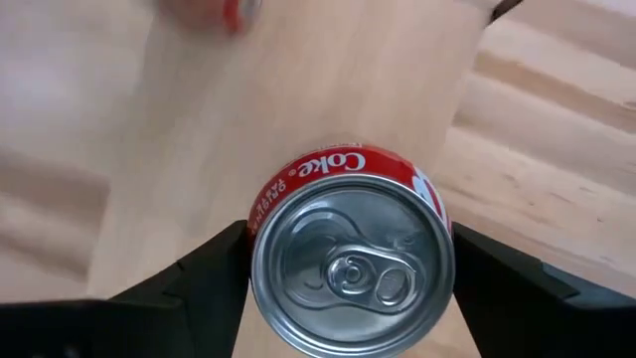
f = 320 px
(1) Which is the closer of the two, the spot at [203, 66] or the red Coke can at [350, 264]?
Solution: That would be the red Coke can at [350, 264].
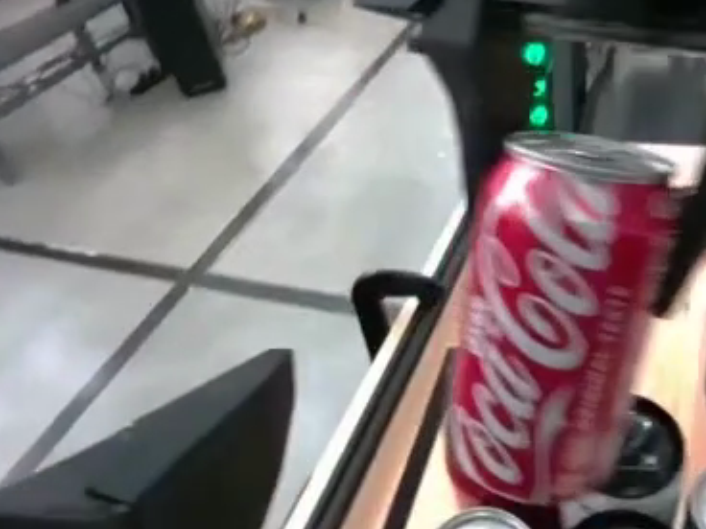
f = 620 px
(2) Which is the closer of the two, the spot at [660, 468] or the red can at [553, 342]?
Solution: That would be the red can at [553, 342].
